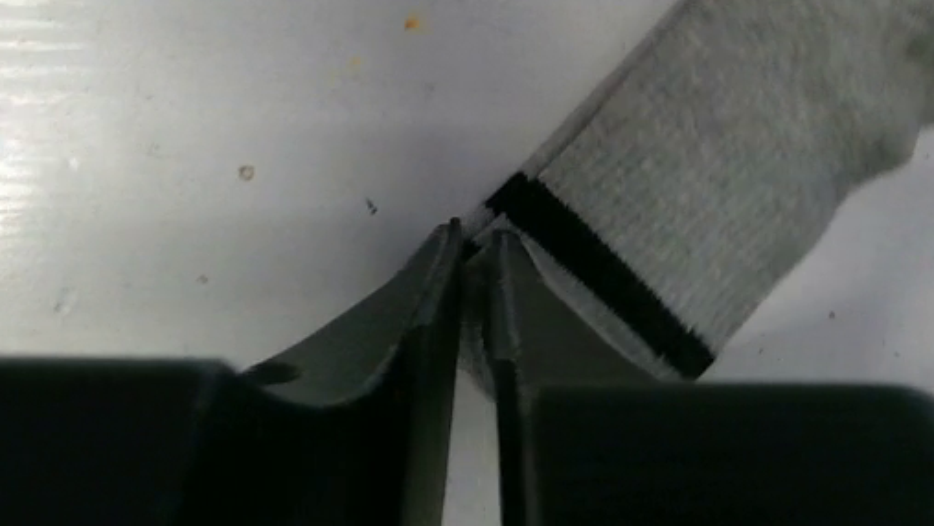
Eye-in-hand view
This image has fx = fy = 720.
<question>How far apart are the fingertips and the grey ribbed-knit ankle sock near (844,32)? Tell me briefly.</question>
<answer>approx 114 millimetres</answer>
